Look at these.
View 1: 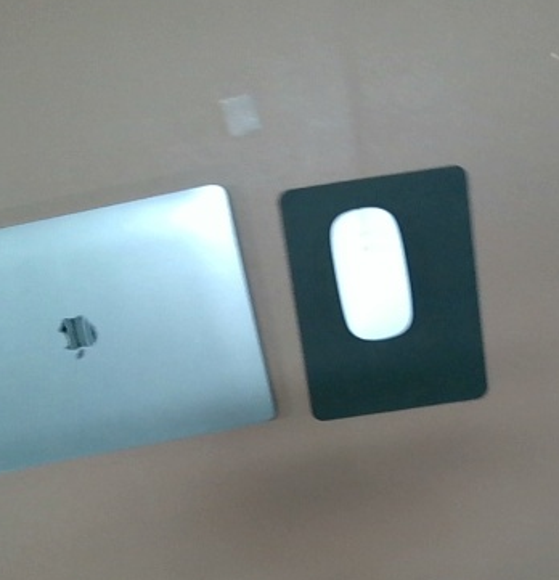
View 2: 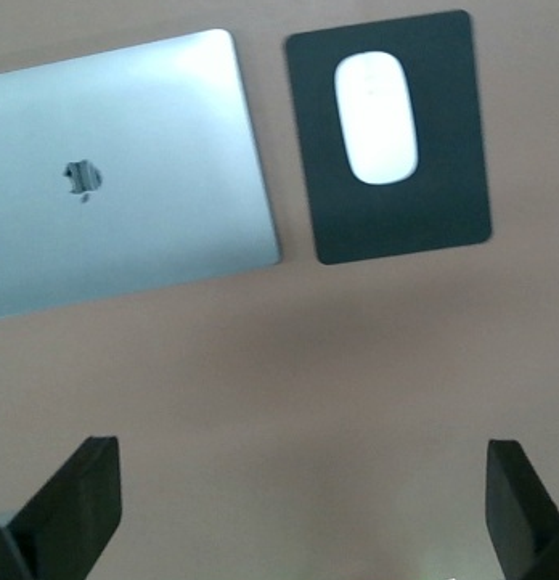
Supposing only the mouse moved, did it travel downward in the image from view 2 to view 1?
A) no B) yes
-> B) yes
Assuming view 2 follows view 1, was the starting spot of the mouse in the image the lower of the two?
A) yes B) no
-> A) yes
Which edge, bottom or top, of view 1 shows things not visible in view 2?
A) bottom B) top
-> B) top
